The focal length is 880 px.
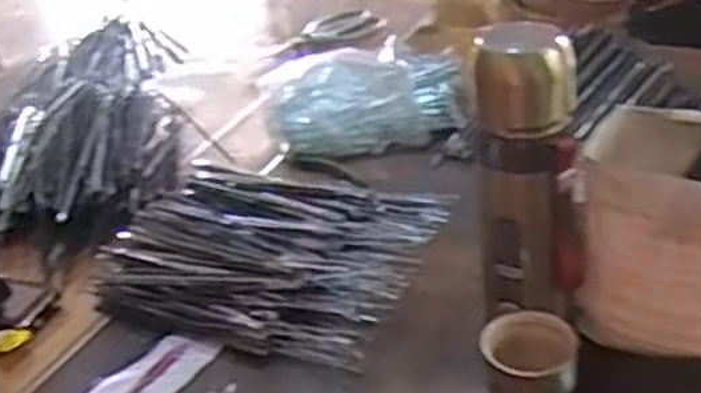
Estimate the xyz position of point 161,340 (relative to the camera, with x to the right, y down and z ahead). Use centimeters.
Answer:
(-14.9, 11.4, 70.9)

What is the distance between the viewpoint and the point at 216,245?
0.742 m

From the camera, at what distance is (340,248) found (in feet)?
2.413

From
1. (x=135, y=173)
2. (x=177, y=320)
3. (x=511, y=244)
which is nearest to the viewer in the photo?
(x=511, y=244)

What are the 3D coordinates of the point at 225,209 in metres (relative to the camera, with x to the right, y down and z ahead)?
(-0.114, 0.012, 0.817)

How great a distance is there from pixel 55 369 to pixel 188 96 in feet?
1.667

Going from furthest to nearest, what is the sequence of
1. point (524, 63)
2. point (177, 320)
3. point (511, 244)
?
1. point (177, 320)
2. point (511, 244)
3. point (524, 63)

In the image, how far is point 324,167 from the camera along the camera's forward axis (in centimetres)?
89.8

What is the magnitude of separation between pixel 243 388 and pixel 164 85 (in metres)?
0.611

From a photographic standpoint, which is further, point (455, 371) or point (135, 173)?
point (135, 173)

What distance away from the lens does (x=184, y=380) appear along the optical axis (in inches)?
26.62

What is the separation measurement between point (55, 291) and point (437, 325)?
33.5 cm

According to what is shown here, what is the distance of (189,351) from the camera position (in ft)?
2.298

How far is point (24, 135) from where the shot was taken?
0.923 meters

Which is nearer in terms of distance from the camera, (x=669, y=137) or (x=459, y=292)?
(x=669, y=137)

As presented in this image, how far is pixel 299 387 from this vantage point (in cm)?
65.4

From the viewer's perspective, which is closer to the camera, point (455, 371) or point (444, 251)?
point (455, 371)

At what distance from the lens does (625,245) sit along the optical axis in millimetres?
571

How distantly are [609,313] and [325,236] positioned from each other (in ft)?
0.808

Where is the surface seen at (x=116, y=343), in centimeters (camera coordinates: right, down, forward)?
(-18.7, 11.8, 71.7)

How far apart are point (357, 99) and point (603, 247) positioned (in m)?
0.411

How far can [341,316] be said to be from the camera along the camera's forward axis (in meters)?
0.689

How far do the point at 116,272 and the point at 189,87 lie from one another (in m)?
0.446
